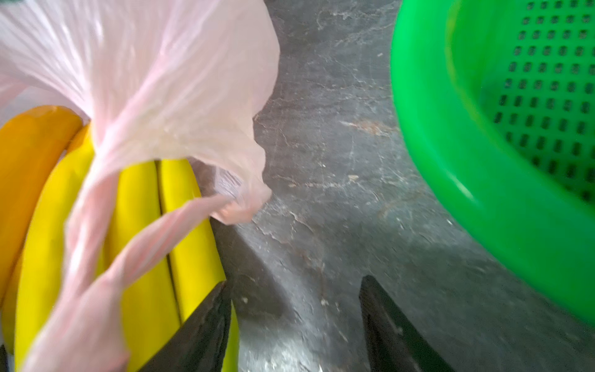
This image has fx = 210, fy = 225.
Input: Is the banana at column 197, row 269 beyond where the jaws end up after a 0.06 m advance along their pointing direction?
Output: No
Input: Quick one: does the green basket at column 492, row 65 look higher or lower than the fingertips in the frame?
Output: Higher
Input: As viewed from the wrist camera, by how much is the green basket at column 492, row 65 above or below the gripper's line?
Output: Up 0.090 m
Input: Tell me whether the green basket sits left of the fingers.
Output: No
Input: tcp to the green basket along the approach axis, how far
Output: About 0.091 m
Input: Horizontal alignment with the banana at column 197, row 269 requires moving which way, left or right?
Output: Left
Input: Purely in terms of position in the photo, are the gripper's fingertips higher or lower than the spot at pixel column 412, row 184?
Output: Lower
